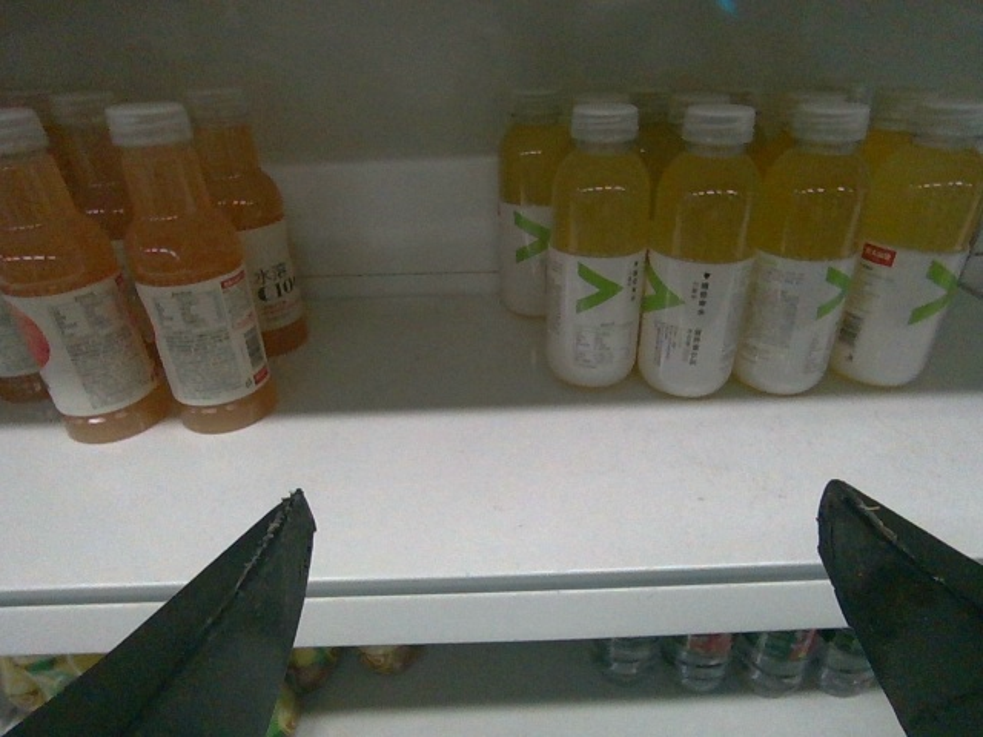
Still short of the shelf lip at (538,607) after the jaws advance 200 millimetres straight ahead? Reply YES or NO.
NO
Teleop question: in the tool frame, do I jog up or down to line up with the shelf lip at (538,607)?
down
